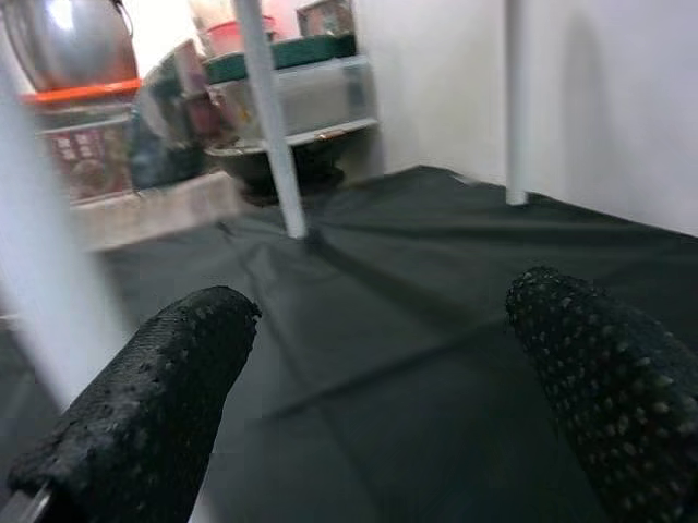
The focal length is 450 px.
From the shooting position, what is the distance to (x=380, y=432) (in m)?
0.30

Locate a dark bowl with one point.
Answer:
[313, 159]

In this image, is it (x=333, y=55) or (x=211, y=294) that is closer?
(x=211, y=294)

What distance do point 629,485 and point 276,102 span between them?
646 millimetres

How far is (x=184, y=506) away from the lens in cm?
6.7

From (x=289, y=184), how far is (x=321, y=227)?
0.09 meters

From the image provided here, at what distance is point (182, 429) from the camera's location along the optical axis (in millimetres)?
66

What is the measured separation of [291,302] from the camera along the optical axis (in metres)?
0.51

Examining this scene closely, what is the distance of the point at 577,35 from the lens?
1.913ft

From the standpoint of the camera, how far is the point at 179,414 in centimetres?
6.5

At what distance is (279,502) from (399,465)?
0.244 ft

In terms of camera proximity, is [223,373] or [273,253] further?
[273,253]

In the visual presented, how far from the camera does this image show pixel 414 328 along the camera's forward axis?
41.2cm

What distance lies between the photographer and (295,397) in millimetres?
350

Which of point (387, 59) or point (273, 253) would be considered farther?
point (387, 59)

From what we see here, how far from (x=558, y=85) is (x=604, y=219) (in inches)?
8.05

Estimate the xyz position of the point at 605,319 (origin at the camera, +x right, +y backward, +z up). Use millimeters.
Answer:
(41, -73, -10)

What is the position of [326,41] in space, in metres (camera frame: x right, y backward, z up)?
(-0.059, -0.982, 0.483)
